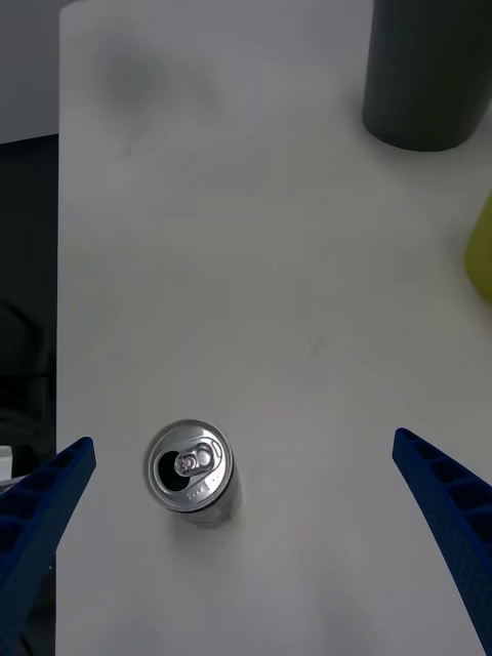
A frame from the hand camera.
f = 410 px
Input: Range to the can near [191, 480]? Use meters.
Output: 0.226 meters
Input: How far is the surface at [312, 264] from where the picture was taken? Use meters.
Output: 0.433 meters
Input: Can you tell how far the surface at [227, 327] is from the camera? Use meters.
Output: 0.396 meters
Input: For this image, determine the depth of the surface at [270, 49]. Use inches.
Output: 26.8 inches
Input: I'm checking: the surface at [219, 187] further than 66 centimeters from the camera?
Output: no
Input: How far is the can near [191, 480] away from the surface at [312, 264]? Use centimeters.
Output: 27.8 centimeters
